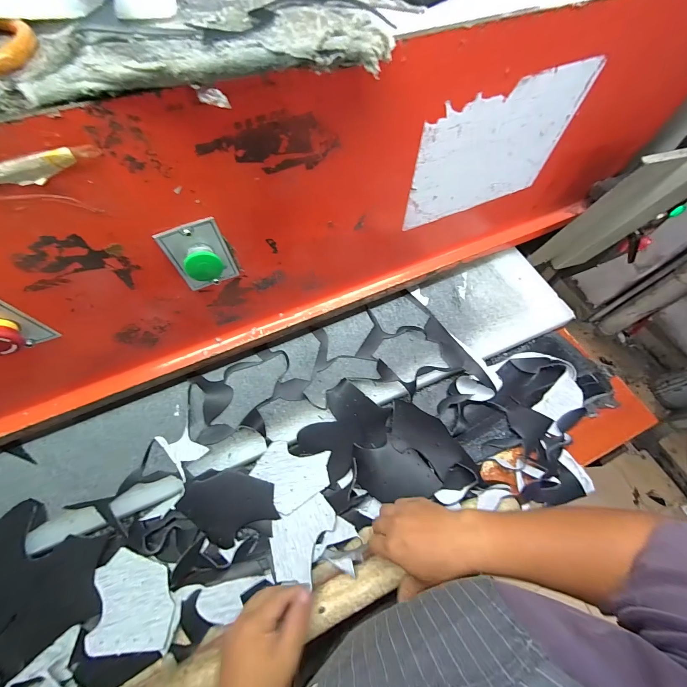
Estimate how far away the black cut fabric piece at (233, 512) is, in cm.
44.2
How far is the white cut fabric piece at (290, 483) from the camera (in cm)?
46.3
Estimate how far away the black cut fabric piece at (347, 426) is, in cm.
49.0
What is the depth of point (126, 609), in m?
0.376
